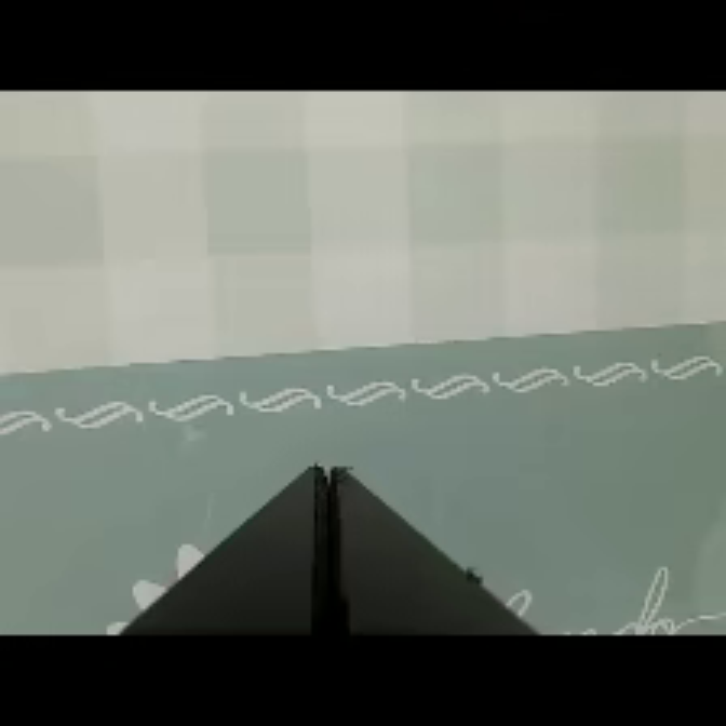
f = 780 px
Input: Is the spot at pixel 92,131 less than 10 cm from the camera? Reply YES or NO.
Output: NO
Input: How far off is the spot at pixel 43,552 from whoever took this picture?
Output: 30.6 cm
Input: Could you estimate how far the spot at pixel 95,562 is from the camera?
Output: 31.0 cm
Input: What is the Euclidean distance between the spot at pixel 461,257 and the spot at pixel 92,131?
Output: 15.0 cm
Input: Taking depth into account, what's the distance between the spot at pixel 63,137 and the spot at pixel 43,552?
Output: 16.0 cm
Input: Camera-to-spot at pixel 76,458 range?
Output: 30.3 cm
